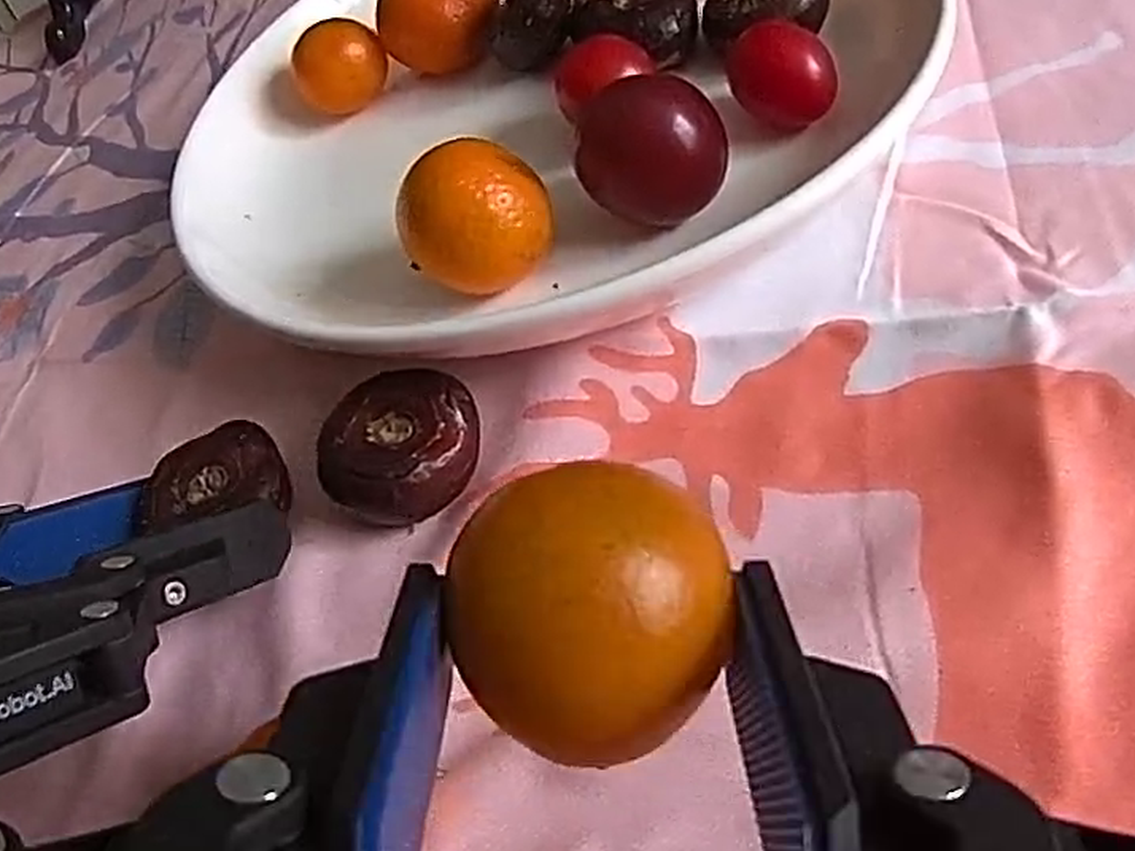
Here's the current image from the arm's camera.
**Question:** What's the actual width across the orange at (587, 587)? No need to be exact.
**Answer:** 34 mm

**Question:** Please give distance of the plate at (277, 199) from the orange at (587, 587).
a) 248 mm
b) 114 mm
c) 53 mm
d) 24 mm
**Answer:** a

**Question:** I need to know which is nearer the camera, the plate at (277, 199) or the orange at (587, 587).
a) the orange
b) the plate
**Answer:** a

